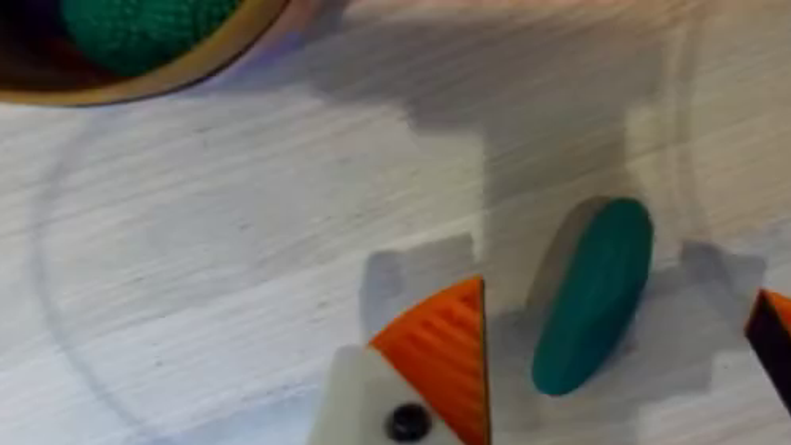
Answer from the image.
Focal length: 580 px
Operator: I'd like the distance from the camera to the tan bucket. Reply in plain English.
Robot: The range from the camera to the tan bucket is 0.133 meters.
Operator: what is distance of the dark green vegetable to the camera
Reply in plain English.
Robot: Along the camera's viewing axis, the dark green vegetable is 0.234 meters out.
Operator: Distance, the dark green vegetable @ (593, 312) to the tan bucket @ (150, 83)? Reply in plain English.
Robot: As the crow flies, the dark green vegetable to the tan bucket is 0.168 meters.
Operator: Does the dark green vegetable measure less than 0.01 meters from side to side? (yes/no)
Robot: no
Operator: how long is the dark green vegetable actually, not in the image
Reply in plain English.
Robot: The length of the dark green vegetable is about 0.088 meters.
